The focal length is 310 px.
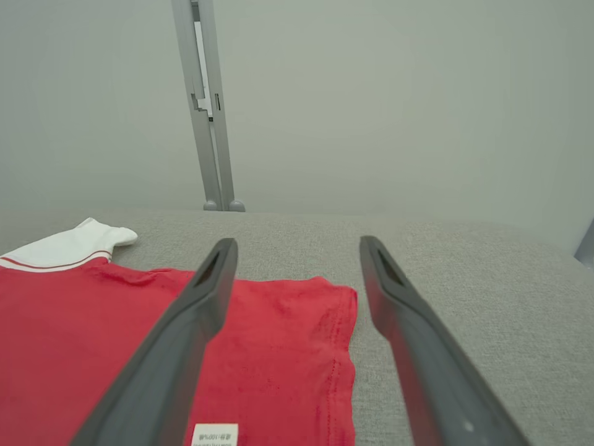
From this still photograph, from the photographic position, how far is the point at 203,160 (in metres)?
0.76

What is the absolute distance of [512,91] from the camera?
2.132 ft

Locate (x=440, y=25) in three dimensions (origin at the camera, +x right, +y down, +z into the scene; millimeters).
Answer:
(282, -386, 597)

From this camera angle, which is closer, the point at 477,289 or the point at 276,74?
the point at 477,289

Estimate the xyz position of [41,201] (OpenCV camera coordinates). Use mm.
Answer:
(-727, -61, 832)

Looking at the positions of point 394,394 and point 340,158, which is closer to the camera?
point 394,394

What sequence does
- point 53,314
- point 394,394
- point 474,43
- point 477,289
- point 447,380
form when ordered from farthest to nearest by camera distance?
point 474,43 > point 477,289 > point 53,314 > point 394,394 > point 447,380

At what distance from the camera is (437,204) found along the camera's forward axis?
2.569 ft

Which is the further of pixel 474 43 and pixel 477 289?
pixel 474 43

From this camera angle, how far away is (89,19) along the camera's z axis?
2.018 feet

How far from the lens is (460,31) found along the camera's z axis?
60.0 cm

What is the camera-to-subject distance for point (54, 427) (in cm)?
19.3

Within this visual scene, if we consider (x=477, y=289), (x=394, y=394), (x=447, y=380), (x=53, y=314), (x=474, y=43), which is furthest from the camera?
(x=474, y=43)

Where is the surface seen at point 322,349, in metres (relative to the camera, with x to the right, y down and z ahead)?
(0.019, 0.095, 0.233)

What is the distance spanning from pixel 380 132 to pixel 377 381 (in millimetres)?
591

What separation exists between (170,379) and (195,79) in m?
0.73

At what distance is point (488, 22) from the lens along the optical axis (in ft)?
1.94

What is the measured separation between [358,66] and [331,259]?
1.545 ft

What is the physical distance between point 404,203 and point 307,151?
28.1 centimetres

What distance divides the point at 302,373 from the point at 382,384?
0.196 feet

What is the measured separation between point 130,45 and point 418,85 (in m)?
0.62

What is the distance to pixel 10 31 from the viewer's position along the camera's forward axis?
0.63m

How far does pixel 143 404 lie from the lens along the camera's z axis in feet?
0.18
